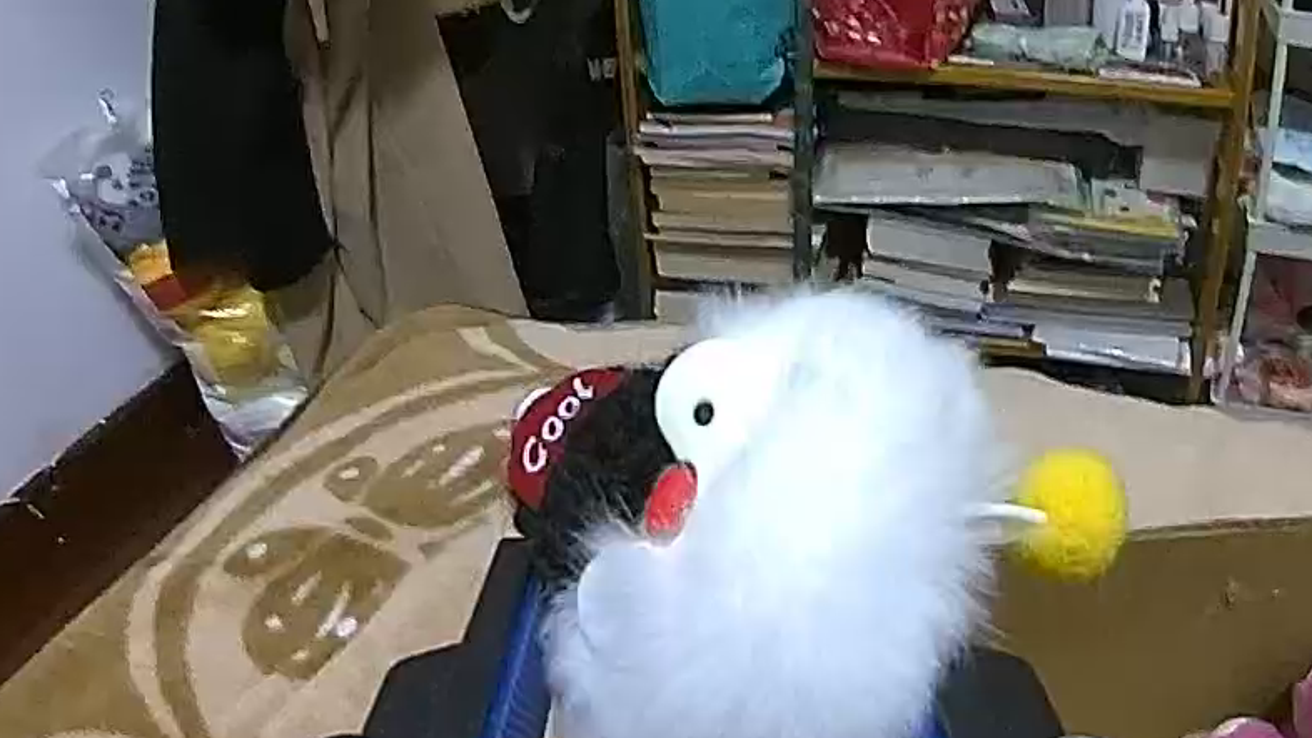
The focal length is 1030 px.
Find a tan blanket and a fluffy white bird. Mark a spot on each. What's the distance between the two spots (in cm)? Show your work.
Tan blanket: at (339, 558), depth ≈ 45.4 cm
Fluffy white bird: at (746, 648), depth ≈ 8.7 cm
Offset across the image ≈ 19.9 cm
Depth offset = 45.4 - 8.7 = 36.7 cm
Total distance = √(offset across the image² + depth offset²) = √(19.9² + 36.7²) = 41.7 cm
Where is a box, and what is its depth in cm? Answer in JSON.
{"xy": [1202, 626], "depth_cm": 28.5}
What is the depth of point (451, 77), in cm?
109.8
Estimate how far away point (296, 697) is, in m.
0.356
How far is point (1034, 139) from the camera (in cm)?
112.2
